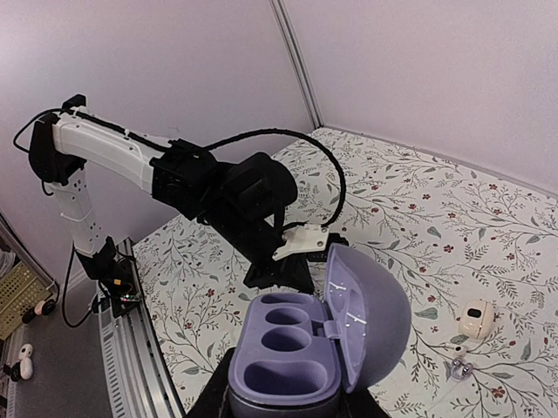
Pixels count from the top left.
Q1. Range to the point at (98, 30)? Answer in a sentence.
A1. I'd say 0.57 meters.

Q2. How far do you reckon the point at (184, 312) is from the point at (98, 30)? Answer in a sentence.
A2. The distance is about 0.72 meters.

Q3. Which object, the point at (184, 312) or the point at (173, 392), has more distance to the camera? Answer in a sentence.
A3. That's the point at (184, 312).

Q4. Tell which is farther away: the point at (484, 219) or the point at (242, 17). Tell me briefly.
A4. The point at (242, 17), I'd say.

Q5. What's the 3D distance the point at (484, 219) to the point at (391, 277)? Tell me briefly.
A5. approx 0.49 meters

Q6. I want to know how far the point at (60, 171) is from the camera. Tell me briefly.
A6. Roughly 0.37 meters.

